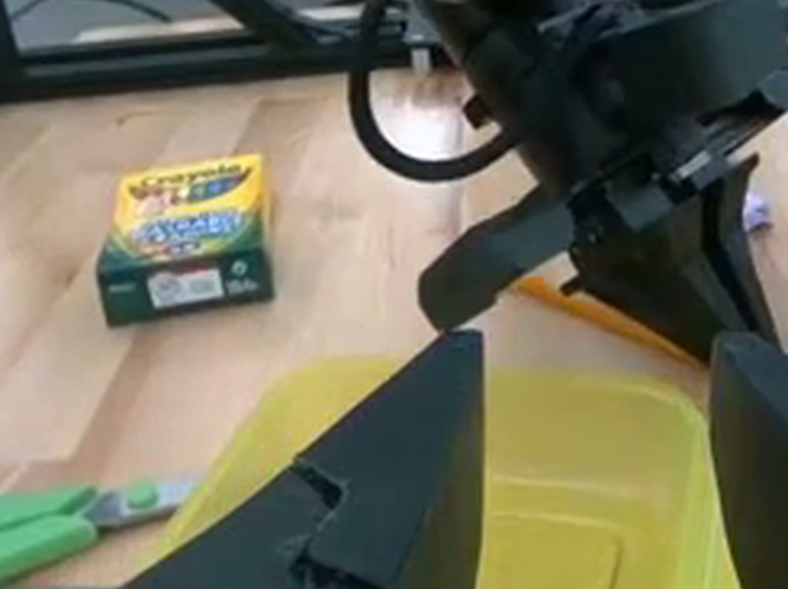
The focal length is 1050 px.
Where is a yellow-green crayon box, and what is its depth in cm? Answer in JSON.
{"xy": [184, 249], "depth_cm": 44.5}
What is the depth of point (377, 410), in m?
0.084
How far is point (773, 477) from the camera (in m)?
0.087
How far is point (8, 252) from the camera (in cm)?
51.7
